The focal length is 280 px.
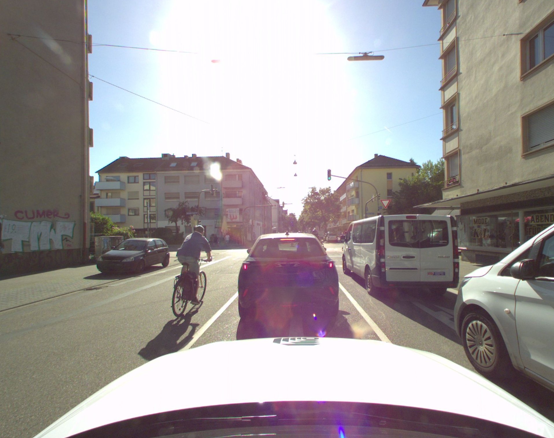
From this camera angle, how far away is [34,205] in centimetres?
1242

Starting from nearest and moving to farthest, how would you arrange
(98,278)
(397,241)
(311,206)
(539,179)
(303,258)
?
(303,258) < (397,241) < (539,179) < (98,278) < (311,206)

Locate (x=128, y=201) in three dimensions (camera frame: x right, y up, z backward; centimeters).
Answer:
(-2509, 281, -4947)

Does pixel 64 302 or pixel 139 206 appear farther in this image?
pixel 139 206

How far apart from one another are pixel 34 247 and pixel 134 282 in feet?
20.4

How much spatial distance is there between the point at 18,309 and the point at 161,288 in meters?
3.04

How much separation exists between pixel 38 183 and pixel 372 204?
42.5 meters

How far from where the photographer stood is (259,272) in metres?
4.63

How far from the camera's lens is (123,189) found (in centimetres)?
4932

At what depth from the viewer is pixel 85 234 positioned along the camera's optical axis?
1499 centimetres

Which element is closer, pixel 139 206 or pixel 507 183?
pixel 507 183

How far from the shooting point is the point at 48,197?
1305cm

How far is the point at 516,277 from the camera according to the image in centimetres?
235

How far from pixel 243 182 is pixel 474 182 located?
38.6 metres

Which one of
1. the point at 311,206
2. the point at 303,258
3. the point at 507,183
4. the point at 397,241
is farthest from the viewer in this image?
the point at 311,206

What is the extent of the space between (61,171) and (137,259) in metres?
6.10

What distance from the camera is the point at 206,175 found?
48.6 meters

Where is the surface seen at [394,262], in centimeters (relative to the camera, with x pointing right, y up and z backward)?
(263, -96, -608)

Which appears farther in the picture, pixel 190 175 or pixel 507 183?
pixel 190 175

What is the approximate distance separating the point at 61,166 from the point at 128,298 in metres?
10.3

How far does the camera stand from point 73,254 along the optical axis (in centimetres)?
1438

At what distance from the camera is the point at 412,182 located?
3808 centimetres

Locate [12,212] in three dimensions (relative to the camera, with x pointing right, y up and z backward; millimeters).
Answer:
(-10174, 240, -11493)
